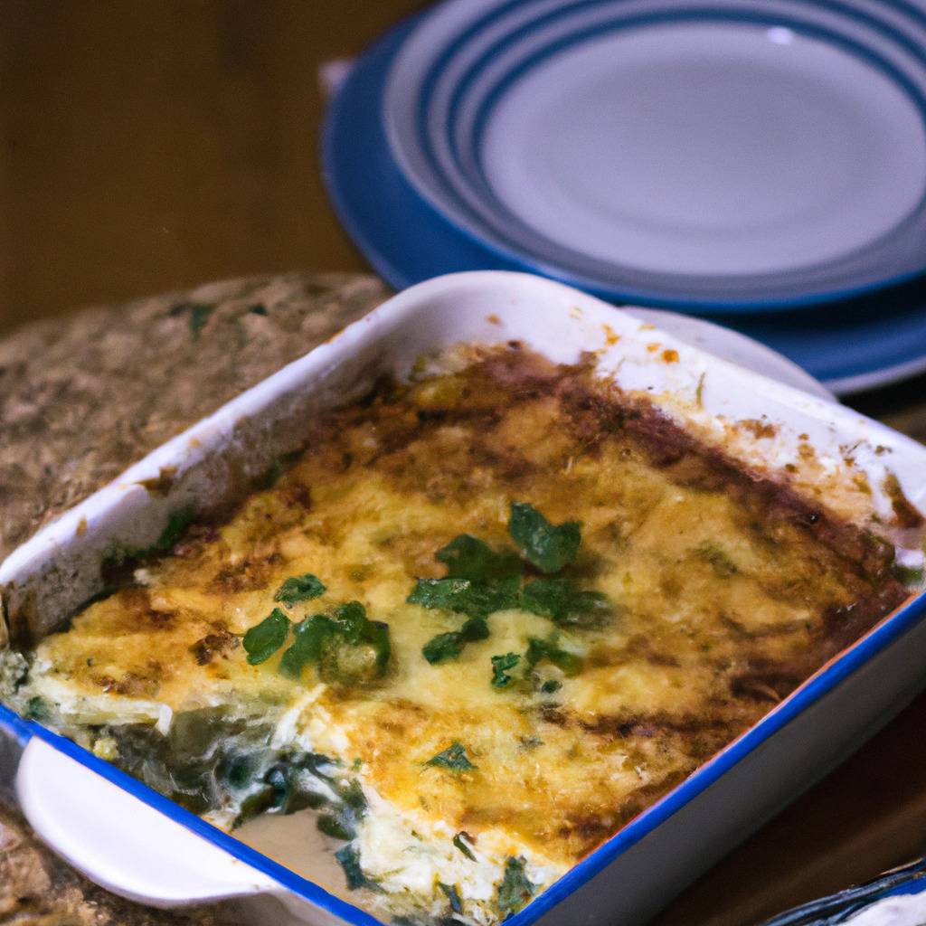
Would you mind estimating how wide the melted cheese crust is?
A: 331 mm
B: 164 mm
B
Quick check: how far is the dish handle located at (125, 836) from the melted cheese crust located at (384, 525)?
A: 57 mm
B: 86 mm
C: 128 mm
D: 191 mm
C
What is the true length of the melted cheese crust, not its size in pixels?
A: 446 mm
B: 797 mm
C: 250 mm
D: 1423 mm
C
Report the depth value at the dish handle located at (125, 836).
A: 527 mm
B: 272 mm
A
